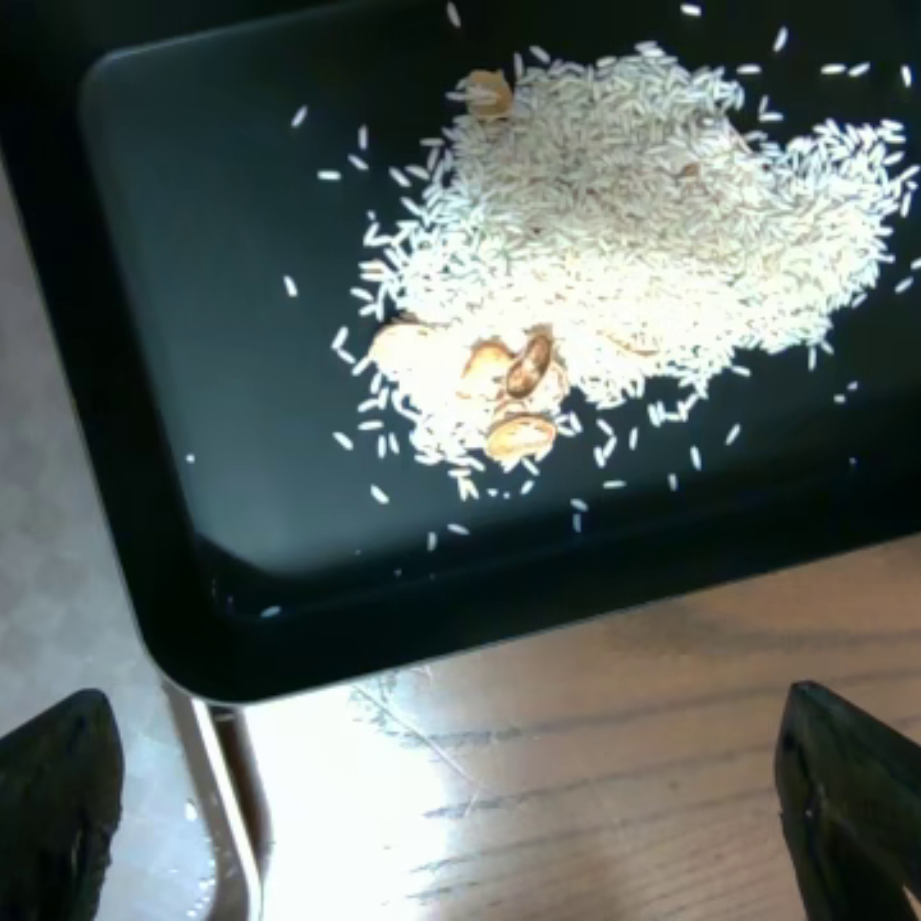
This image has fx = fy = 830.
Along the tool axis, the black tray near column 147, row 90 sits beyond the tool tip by 178 mm.
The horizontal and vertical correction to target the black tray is 80 mm left and 68 mm up.
